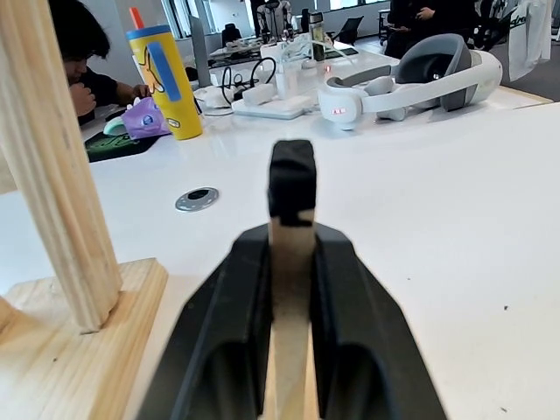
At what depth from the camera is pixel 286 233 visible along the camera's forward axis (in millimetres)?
72

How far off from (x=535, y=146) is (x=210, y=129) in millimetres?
578

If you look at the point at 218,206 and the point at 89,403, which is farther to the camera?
the point at 218,206

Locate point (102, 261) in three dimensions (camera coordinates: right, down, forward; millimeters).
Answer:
(-119, 25, 175)

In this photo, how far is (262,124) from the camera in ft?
1.941

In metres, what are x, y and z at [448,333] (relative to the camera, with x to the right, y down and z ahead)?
(0.097, 0.066, 0.158)

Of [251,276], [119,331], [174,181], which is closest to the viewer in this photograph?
[251,276]

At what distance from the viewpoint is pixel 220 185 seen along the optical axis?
0.368 m

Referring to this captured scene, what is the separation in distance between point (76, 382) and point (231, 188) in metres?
0.253

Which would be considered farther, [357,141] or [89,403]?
[357,141]

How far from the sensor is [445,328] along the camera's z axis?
16.1 cm

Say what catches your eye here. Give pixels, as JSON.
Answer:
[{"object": "cable grommet", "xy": [197, 198]}]

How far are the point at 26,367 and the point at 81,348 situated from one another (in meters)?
0.035

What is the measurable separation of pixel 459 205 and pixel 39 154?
30.9cm

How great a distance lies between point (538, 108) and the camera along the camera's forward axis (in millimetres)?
395

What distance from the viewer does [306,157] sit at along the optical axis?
6.9 centimetres

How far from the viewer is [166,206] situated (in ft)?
1.135

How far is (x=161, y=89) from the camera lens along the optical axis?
53.8 cm
